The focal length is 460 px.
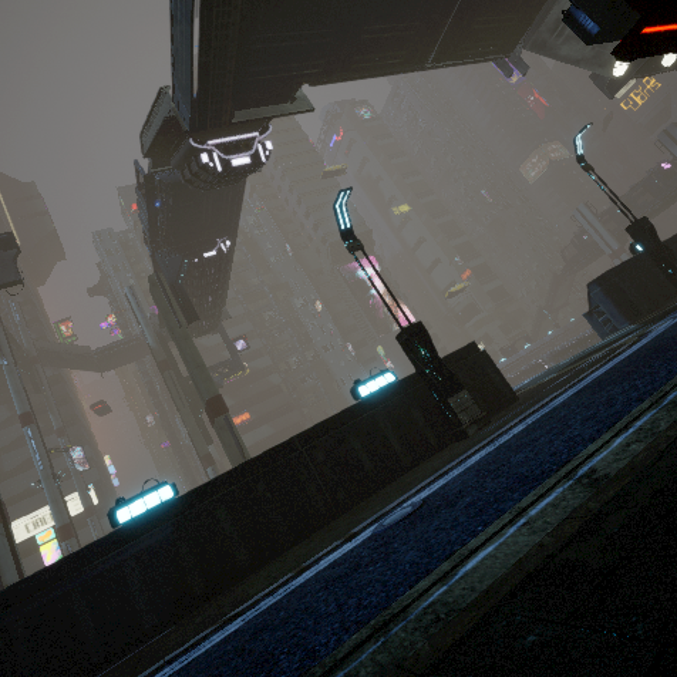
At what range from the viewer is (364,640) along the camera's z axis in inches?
107

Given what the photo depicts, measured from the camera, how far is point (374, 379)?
1171 cm

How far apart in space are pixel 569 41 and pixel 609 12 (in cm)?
2196

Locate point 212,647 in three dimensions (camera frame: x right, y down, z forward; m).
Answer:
(-1.31, 3.19, 4.80)

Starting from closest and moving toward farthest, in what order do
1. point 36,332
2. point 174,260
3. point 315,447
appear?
1. point 315,447
2. point 174,260
3. point 36,332

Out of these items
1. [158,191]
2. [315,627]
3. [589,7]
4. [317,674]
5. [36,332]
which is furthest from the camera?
[36,332]

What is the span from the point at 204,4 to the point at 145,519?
13345 mm

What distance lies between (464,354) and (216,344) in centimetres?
5622

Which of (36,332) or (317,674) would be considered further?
(36,332)

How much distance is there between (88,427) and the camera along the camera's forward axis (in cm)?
6809

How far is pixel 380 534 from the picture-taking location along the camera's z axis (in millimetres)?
5557

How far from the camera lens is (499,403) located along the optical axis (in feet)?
40.5

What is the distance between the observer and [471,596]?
2.55m

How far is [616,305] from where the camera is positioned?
53.5 ft

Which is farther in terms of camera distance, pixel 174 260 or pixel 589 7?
pixel 174 260

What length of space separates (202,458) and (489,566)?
122 feet

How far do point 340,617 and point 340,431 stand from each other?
24.1 feet

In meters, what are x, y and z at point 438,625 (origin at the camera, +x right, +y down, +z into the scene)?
(0.52, 1.48, 2.44)

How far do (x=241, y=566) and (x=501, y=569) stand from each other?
24.8ft

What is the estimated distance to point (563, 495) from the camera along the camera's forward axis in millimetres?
3164

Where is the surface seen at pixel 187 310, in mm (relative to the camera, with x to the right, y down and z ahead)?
(-8666, -1605, 25630)

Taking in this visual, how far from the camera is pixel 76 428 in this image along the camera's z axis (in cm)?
5681
